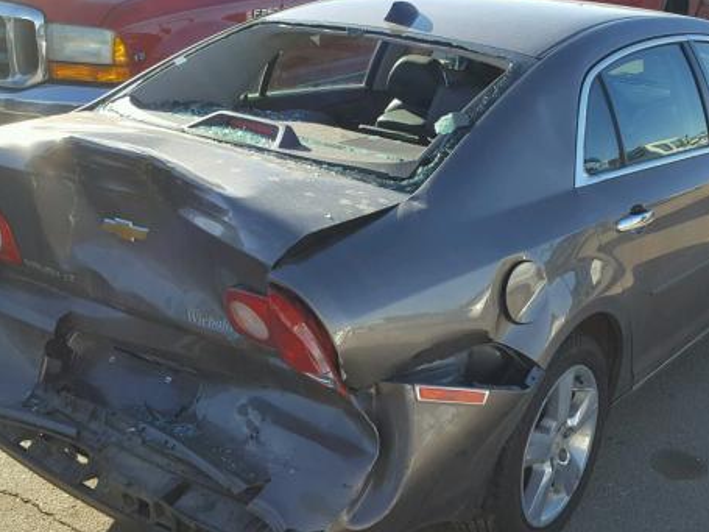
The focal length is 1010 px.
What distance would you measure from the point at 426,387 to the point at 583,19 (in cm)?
170

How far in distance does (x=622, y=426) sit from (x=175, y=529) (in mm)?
2137

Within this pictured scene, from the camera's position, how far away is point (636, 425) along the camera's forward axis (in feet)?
13.4

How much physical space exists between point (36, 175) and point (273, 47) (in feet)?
4.92

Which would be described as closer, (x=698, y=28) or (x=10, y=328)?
(x=10, y=328)

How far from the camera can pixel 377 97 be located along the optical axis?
429 cm

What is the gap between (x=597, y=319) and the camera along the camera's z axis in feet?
10.7

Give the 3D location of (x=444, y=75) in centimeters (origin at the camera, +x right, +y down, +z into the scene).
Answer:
(34, -72, 379)

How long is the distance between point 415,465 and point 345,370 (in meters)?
0.31

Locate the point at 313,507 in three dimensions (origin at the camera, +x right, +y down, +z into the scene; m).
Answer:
(-0.10, 0.58, 2.43)

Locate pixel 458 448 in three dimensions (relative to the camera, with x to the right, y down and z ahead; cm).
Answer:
(27, 48, 263)

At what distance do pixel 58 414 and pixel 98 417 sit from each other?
131 mm

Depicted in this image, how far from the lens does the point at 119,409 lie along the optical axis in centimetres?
279

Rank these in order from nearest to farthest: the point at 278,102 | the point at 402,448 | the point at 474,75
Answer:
the point at 402,448, the point at 474,75, the point at 278,102

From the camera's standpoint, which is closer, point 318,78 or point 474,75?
point 474,75

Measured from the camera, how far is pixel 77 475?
9.15 ft

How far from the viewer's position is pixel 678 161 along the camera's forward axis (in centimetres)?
372

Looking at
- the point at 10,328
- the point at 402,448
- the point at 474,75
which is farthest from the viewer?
the point at 474,75

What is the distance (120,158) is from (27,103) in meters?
2.83

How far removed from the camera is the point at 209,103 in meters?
3.93

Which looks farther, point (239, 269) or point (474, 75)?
point (474, 75)

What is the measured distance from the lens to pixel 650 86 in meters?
3.70

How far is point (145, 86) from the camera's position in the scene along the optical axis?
385 centimetres
